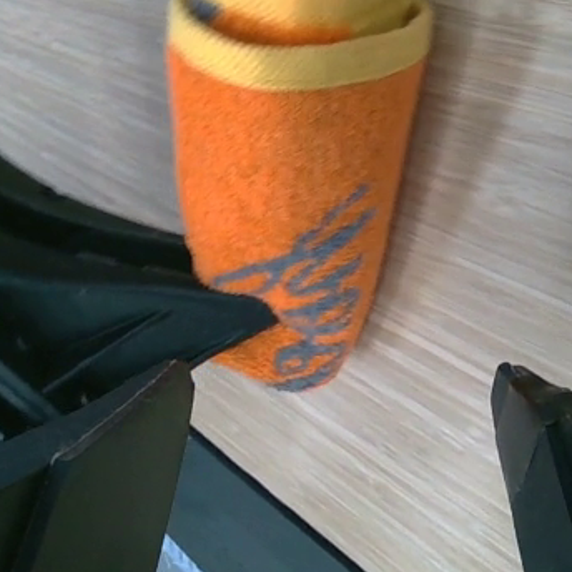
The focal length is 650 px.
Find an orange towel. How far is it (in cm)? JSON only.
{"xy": [295, 78], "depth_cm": 15.9}
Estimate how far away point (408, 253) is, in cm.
21.6
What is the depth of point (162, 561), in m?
0.46
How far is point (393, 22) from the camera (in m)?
0.17
